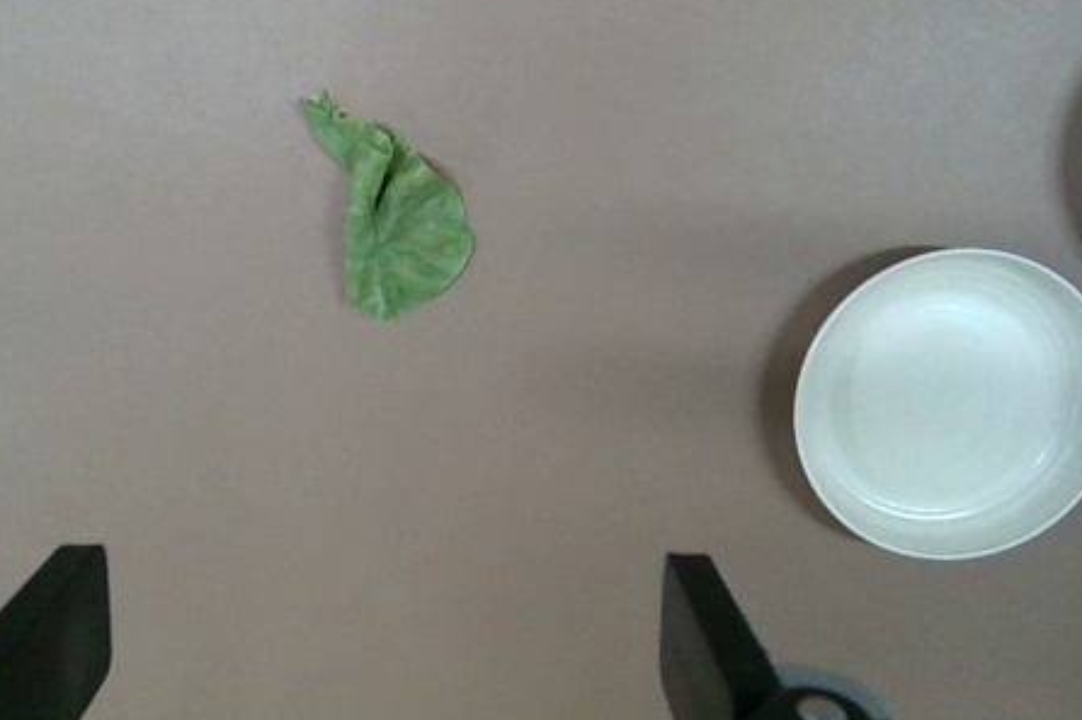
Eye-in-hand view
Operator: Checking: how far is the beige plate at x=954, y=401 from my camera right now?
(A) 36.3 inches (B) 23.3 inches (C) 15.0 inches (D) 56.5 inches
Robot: B
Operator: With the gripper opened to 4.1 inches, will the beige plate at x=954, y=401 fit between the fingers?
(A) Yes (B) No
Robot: B
